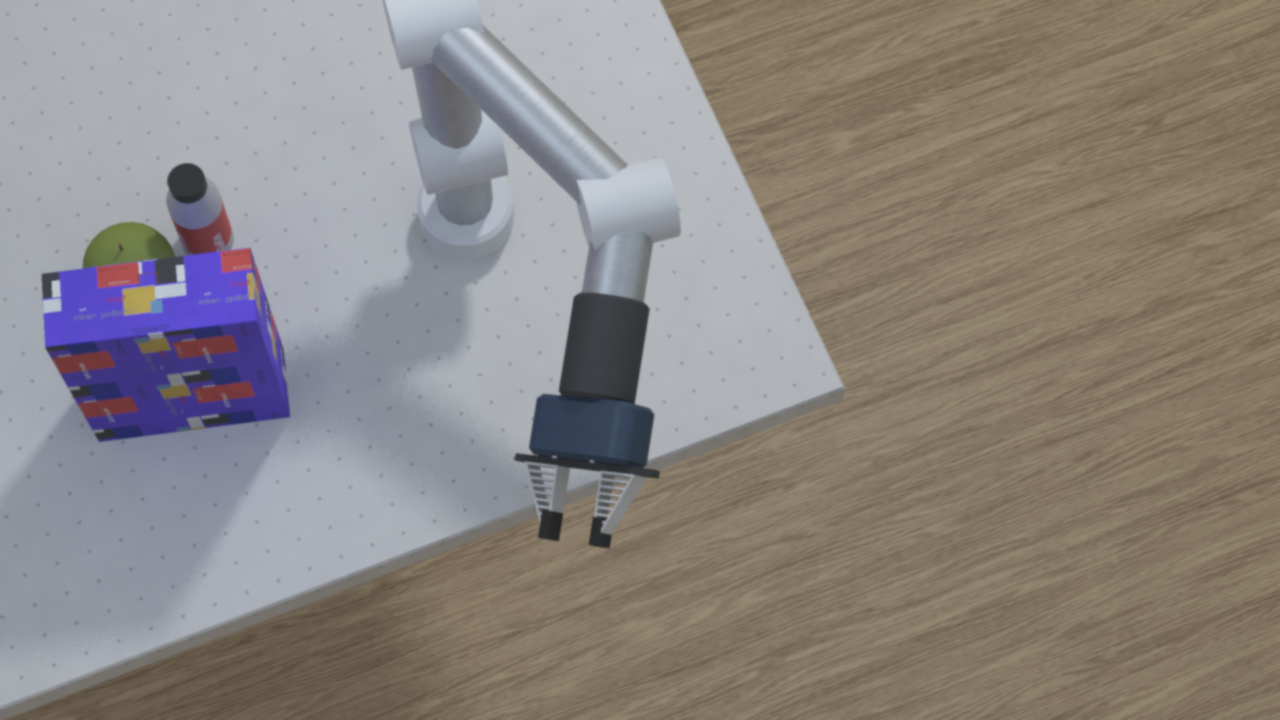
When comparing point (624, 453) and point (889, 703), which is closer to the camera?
point (624, 453)

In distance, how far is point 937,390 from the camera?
2929 millimetres

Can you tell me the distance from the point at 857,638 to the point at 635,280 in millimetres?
1198

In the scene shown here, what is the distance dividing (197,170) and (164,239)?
3.07 inches

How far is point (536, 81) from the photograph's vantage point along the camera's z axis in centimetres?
172.6

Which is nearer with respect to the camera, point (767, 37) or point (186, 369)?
point (186, 369)

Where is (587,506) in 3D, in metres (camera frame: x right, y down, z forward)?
(-0.065, 0.181, 2.862)

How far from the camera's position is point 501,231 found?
1923 millimetres

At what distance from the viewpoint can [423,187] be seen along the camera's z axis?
76.01 inches

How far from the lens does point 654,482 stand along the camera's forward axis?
2876 mm

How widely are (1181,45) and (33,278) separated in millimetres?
1759

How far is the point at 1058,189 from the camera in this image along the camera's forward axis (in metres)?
3.041

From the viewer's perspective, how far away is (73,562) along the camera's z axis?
1.836m

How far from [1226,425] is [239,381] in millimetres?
1533

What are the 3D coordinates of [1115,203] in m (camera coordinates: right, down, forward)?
(0.624, -0.205, 3.034)

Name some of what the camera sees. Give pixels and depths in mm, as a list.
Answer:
- box (166, 344): 1719 mm

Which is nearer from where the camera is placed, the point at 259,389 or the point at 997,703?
the point at 259,389

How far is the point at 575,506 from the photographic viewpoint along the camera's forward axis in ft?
9.390
